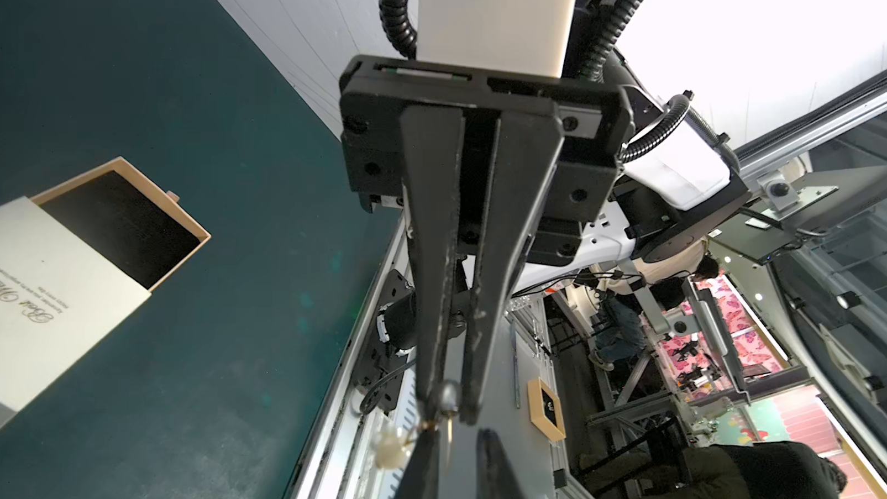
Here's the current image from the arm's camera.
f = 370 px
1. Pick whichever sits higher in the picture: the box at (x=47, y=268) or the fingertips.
the box at (x=47, y=268)
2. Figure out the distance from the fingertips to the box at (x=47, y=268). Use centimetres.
around 28.6 cm
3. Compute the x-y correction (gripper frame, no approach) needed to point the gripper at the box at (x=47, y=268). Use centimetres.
25.2 cm to the left / 2.9 cm down
